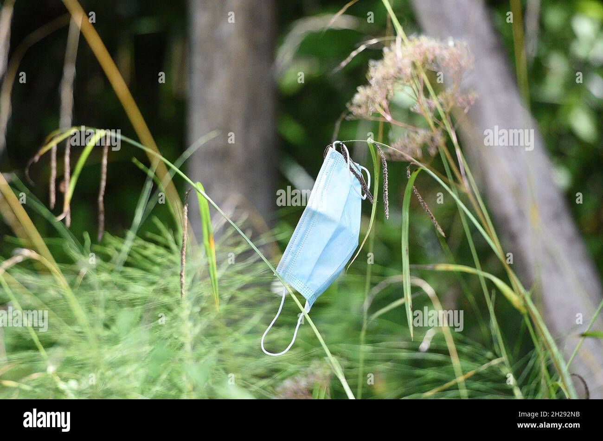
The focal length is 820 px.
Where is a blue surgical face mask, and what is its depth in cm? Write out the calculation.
Location: (323, 233)
Endpoints: (279, 354), (348, 152)
Apparent span = √((348 - 279)² + (354 - 152)²) = 213 px
True span ≈ 25.3 cm
Distance from the camera = focal length · true span / apparent span = 820 · 25.3 / 213 = 97.4 cm
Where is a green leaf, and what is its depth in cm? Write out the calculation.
Location: (406, 251)
Endpoints: (410, 338), (416, 169)
Apparent span = √((416 - 410)² + (338 - 169)²) = 169 px
True span ≈ 18.0 cm
Distance from the camera = focal length · true span / apparent span = 820 · 18.0 / 169 = 87.3 cm
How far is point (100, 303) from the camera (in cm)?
111.2
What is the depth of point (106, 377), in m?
1.011
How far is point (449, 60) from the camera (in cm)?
98.8
